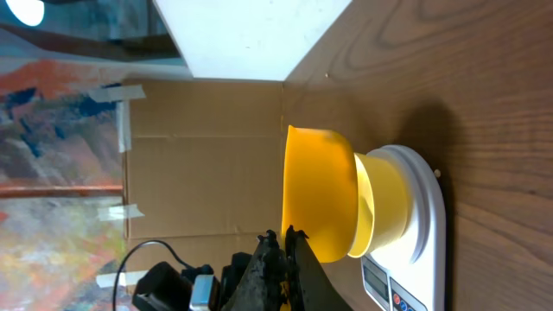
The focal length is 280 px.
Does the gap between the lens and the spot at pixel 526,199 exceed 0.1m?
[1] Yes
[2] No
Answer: 1
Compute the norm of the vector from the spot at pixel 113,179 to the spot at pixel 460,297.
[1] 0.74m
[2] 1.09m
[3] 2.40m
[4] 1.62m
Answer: 2
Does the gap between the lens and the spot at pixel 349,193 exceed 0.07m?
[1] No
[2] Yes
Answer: 2
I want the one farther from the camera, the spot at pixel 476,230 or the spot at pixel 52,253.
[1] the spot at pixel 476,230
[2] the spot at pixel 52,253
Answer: 2
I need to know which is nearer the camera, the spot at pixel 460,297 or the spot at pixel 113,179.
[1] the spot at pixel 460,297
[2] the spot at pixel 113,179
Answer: 1
